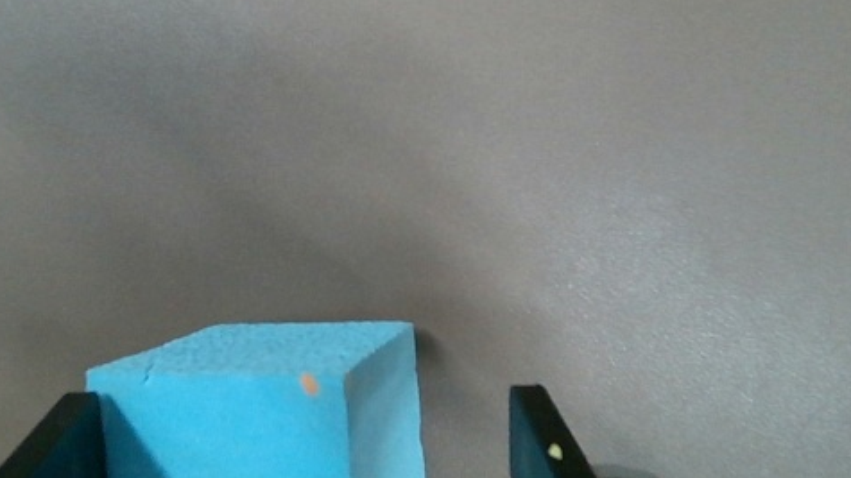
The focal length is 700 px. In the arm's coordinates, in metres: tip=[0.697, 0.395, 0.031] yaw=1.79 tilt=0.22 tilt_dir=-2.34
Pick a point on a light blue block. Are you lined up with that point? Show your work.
Light blue block: at (253, 446)
Going straight down, the gripper lands at: (308, 396)
Gap right in the picture ≈ -0.005 m
Gap up in the picture ≈ -0.001 m
Picture right, in the arm's axes = (cos(yaw), sin(yaw)) = (cos(1.79), sin(1.79)) = (-0.217, 0.976)
Picture up, in the arm's axes = (-sin(yaw), cos(yaw)) = (-0.976, -0.217)
Move = gap right × picture right + gap up × picture up = -0.005 × (-0.217, 0.976) + (-0.001) × (-0.976, -0.217) = (0.002, -0.005) m
Target = tip + move = (0.697, 0.395) + (0.002, -0.005) = (0.699, 0.390) m
Distance to move = √(0.002² + (-0.005)²) = 0.005 m
Lined up (within 0.02 m)? 0.005 < 0.02, so yes
